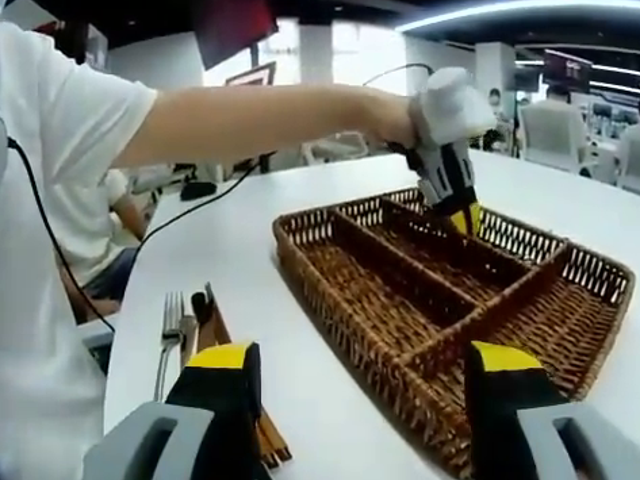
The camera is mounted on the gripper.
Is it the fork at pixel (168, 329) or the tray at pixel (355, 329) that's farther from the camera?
the fork
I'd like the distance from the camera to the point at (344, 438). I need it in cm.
15.1cm
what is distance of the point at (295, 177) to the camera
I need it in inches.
30.5in
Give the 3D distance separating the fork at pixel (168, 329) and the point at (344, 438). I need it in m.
0.201m
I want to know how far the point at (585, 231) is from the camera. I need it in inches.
13.6in
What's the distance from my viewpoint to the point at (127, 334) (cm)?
24.5cm
